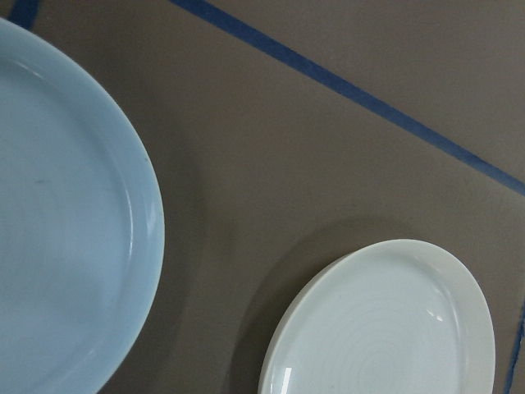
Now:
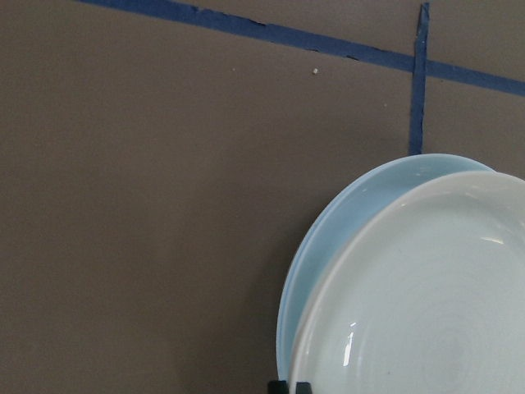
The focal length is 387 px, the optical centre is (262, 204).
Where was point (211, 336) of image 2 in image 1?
out of view
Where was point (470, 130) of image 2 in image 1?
[126, 53]
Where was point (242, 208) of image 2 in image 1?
out of view
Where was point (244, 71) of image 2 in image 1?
out of view
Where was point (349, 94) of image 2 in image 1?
out of view
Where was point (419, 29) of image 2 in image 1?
out of view
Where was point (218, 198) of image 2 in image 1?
out of view
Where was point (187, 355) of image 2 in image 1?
out of view
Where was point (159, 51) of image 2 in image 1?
out of view
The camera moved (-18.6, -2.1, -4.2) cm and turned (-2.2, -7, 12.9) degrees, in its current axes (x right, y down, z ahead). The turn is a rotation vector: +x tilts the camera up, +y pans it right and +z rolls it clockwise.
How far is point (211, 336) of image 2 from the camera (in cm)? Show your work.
Same point in image 1: out of view, so can't triangulate
Depth by eye ≈ 18.3 cm
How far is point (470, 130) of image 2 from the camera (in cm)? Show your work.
Same point in image 1: (126, 53)
Lens distortion: small
Without the rotation = (126, 53) rotated by (2.2, 7, -12.9) degrees = (145, 70)
Parallax in x = 145 − 470 = -325 px
Pixels from centre = 145 − 262 = -117 px
Depth = (focal length × move right − pixels from centre × move ahead) / parallax = (387 × (-18.6) − (-117) × (-4.2)) / (-325) = (-7198.2 − 491.4) / (-325) = -7689.6 / (-325) = 23.7 cm
